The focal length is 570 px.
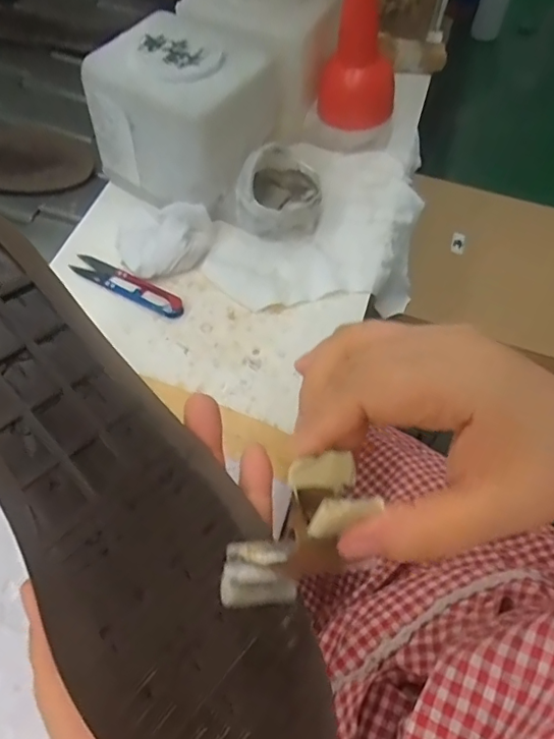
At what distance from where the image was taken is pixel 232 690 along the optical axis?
0.689 ft

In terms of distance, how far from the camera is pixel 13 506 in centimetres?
19.6

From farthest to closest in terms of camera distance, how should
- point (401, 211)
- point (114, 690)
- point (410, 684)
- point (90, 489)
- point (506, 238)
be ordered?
1. point (506, 238)
2. point (401, 211)
3. point (410, 684)
4. point (90, 489)
5. point (114, 690)

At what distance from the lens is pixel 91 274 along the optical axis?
1.522 feet

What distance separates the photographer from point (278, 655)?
0.22m

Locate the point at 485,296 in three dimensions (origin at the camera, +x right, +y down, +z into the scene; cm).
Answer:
(34.1, -11.9, 93.6)

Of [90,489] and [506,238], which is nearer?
[90,489]

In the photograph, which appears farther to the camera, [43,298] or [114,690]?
[43,298]

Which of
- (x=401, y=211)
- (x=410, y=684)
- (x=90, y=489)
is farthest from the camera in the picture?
(x=401, y=211)

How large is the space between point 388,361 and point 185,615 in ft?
0.39

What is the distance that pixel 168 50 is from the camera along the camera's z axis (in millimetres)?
432

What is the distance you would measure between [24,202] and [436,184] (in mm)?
530

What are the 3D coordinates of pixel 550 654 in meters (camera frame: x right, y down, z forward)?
(0.114, 0.118, 0.238)

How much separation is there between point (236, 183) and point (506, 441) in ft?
1.17

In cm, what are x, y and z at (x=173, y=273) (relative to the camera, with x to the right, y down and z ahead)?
(-8.4, -7.9, 46.7)

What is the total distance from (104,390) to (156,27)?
1.157 ft

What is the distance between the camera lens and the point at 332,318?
462 millimetres

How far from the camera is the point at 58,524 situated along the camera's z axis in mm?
202

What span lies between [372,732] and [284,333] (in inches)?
10.73

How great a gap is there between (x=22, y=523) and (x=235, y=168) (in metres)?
0.36

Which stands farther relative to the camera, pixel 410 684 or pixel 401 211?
pixel 401 211

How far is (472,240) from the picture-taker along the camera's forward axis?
85.2cm

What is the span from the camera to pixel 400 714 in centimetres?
33.6
